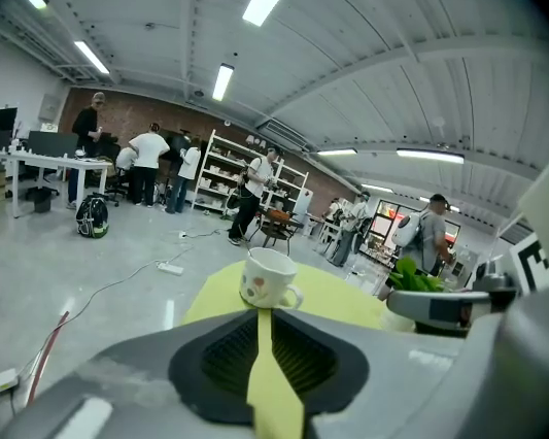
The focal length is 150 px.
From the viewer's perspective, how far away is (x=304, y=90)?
2238 mm

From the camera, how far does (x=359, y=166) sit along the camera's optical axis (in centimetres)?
460.2

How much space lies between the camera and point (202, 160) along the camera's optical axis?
360.9 centimetres

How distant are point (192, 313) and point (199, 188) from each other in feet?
12.954

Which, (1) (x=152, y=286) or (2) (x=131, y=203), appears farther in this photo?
(2) (x=131, y=203)

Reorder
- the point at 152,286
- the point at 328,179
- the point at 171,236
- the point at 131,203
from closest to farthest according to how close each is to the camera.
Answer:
the point at 152,286 → the point at 171,236 → the point at 131,203 → the point at 328,179

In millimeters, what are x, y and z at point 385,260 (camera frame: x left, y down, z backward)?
(-4097, 1426, -5014)

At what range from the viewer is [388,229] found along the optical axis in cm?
509.2

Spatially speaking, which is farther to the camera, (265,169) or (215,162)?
(215,162)

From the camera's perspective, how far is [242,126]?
3.951 meters

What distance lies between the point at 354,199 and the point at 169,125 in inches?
276.54

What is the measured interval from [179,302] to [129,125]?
186.56 inches

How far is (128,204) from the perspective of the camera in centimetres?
220.7

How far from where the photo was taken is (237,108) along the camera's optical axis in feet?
11.359

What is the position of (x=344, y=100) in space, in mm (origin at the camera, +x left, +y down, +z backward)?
(-1210, -2006, -2203)

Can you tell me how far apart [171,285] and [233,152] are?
12.022ft

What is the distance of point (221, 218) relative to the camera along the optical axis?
11.494 feet

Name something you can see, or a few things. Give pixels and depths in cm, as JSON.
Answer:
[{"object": "cup", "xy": [268, 277], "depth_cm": 24.4}]
